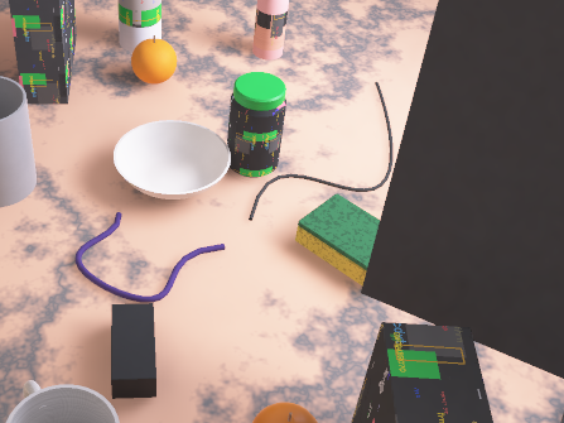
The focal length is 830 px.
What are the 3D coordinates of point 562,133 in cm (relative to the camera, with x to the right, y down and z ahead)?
(17.7, -4.9, 55.3)

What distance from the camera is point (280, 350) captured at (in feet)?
2.626

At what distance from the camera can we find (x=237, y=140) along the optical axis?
0.951 metres

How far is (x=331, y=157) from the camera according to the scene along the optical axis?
1030mm

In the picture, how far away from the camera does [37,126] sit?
1015mm

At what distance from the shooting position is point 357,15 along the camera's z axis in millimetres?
1292

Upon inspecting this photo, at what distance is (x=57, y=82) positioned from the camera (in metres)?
1.031

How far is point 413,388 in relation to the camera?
525 mm

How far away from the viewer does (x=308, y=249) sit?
0.904 metres

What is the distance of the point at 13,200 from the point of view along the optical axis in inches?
35.61
